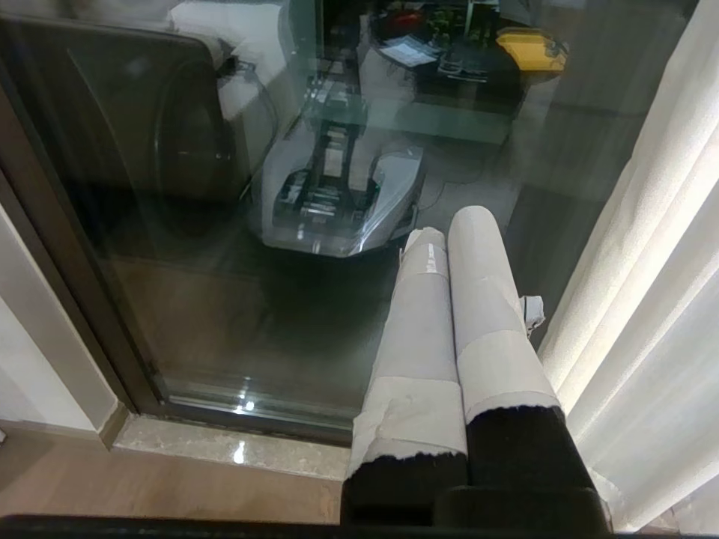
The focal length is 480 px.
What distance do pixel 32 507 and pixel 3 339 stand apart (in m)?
0.418

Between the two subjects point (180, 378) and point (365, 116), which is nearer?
point (365, 116)

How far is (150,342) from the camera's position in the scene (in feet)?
3.538

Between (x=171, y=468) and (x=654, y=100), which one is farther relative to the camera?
(x=171, y=468)

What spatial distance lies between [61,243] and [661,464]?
1.168 meters

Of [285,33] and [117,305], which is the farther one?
[117,305]

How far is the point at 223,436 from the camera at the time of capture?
1.213m

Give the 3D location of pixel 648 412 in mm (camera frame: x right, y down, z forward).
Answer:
(533, 264, 834)

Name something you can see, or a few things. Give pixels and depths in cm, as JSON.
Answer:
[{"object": "pale stone threshold", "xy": [225, 450], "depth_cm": 119.2}]

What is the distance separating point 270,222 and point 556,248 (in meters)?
0.442

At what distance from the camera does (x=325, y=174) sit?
2.269 feet

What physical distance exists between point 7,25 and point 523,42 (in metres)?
0.620

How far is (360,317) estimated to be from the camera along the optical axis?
0.894 m

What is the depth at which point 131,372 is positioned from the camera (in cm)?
113.3

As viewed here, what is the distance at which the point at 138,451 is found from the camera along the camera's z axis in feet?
3.924

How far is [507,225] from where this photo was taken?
690mm

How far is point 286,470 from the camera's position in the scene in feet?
3.778

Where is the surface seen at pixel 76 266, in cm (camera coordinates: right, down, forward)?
(-50.1, -0.4, 90.6)
